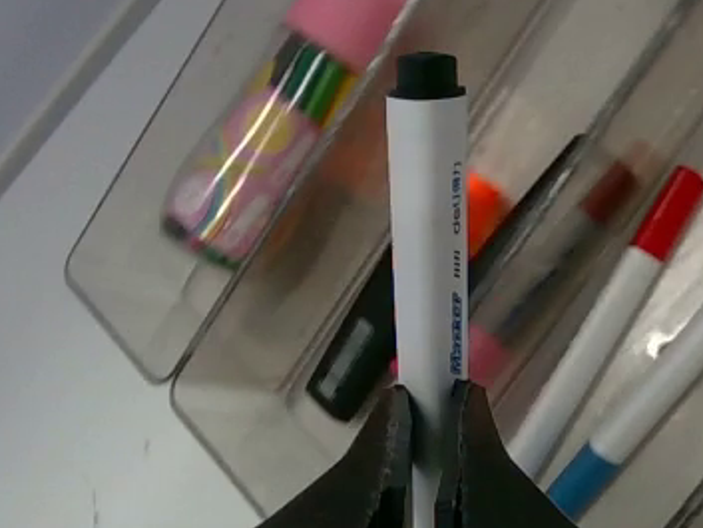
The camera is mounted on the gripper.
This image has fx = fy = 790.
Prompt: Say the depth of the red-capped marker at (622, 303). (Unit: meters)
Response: Approximately 0.241 m.

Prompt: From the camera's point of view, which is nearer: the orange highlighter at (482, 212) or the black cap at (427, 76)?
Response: The black cap.

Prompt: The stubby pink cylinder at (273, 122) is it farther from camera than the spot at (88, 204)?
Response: Nope.

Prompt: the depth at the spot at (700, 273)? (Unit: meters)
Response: Approximately 0.235 m.

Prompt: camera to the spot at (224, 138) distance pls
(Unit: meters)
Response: The depth is 0.310 m.

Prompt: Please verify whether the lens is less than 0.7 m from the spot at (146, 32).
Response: Yep.

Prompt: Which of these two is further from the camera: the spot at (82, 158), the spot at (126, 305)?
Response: The spot at (82, 158), by depth.

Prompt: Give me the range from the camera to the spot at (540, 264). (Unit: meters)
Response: Somewhere near 0.259 m.

